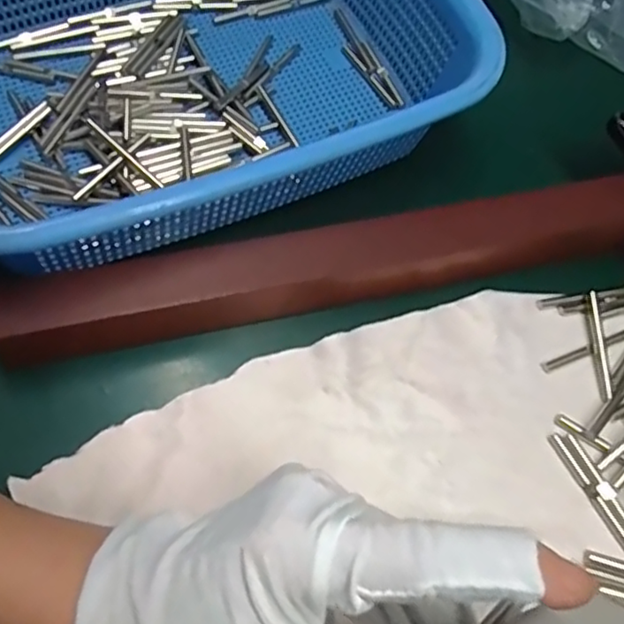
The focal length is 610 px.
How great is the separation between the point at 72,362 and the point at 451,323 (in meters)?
0.18

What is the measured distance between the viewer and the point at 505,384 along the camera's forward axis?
30.5cm

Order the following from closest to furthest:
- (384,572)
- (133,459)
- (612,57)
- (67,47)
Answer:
1. (384,572)
2. (133,459)
3. (67,47)
4. (612,57)

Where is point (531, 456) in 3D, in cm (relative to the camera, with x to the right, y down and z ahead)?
(9.7, 6.4, 29.2)

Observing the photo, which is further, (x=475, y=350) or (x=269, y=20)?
(x=269, y=20)

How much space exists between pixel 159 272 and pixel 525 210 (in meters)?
0.18

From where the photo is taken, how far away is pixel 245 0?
0.37 metres

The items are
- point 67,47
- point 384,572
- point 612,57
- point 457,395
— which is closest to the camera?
point 384,572

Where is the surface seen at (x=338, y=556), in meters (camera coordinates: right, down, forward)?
(0.006, 0.061, 0.162)

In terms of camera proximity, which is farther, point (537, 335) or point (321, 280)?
point (537, 335)

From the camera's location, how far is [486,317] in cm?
31.4

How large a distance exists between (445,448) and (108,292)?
165mm

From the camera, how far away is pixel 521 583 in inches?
5.99

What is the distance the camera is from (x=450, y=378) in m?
0.30

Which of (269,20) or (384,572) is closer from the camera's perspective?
(384,572)

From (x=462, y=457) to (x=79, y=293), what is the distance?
0.602ft

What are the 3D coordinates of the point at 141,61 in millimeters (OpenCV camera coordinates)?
(-101, -149, 339)

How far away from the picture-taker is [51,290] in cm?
24.7

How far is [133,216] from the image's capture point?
0.23m

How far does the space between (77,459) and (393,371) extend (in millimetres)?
150

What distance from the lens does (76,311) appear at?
0.801 ft

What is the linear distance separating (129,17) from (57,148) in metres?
0.11

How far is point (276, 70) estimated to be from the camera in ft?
1.17
